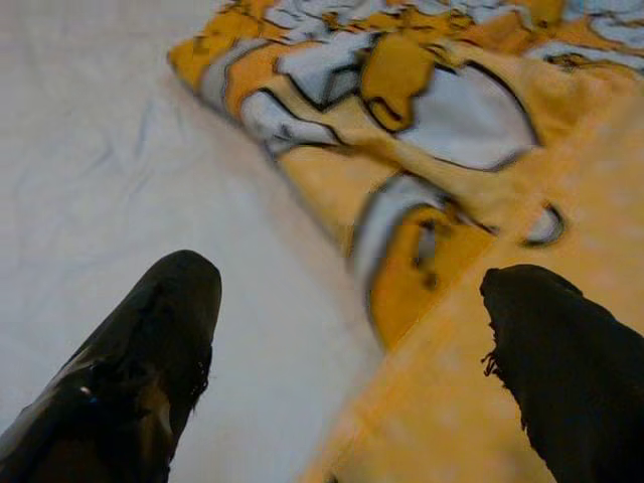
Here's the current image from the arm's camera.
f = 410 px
### Check which of the surface at x=217, y=163 and the surface at x=301, y=405 is farther from the camera. Tell me briefly.
Probably the surface at x=217, y=163.

### Camera distance of the surface at x=538, y=200? Answer in a sentence.
I'd say 25.1 cm.

### How far are the surface at x=358, y=53 and the surface at x=616, y=220 from each other? Tell me briefly.
Close to 20.9 cm.

### Looking at this photo, what's the depth of the surface at x=425, y=279? Tell me briefly.
Roughly 22.6 cm.

### So how far away from us is the surface at x=448, y=379 in this picture? Tell me briefly.
Close to 19.6 cm.

### Please report the distance between the lens and the surface at x=358, y=53. Tell me briefly.
About 31.2 cm.

### Next, the distance between the surface at x=425, y=279 and the surface at x=538, y=200. Answer in a sentence.
My estimate is 9.4 cm.

### How far from the camera would you say the surface at x=616, y=220 is? Tell me briefly.
Somewhere near 22.5 cm.

